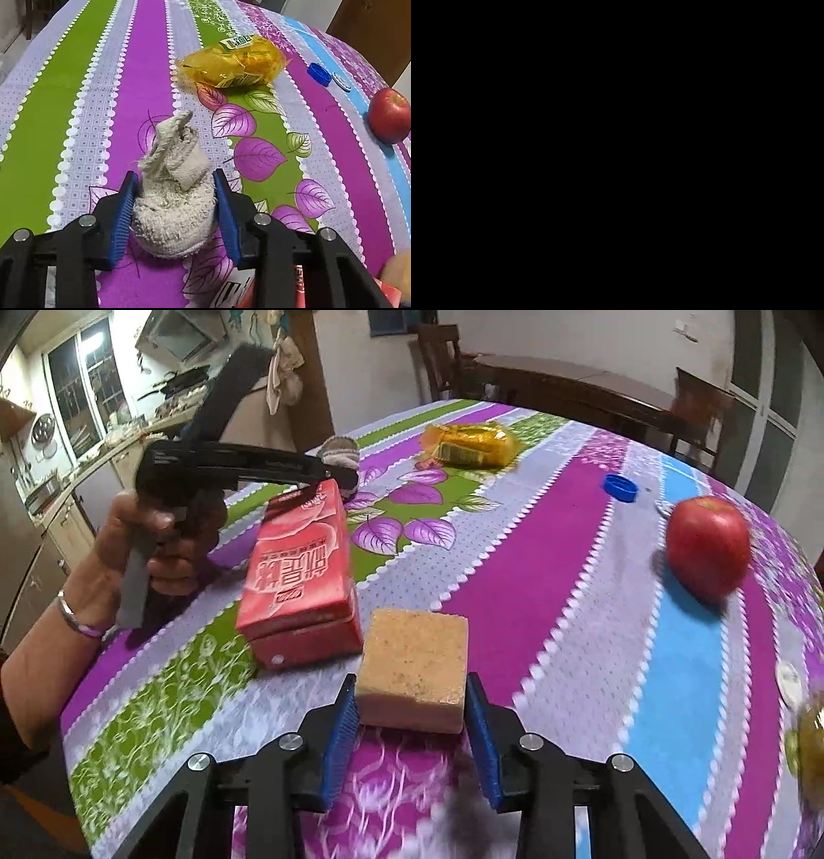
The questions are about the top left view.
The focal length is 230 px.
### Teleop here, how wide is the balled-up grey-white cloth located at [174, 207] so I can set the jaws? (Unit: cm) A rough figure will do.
Approx. 3 cm

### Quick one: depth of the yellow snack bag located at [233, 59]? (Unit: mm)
Approx. 178 mm

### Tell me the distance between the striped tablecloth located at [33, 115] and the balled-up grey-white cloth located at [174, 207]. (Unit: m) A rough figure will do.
Approx. 0.12 m

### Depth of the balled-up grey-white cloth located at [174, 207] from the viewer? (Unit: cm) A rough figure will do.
Approx. 10 cm

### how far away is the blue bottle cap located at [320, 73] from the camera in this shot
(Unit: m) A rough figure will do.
Approx. 0.27 m

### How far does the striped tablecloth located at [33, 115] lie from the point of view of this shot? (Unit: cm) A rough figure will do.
Approx. 14 cm

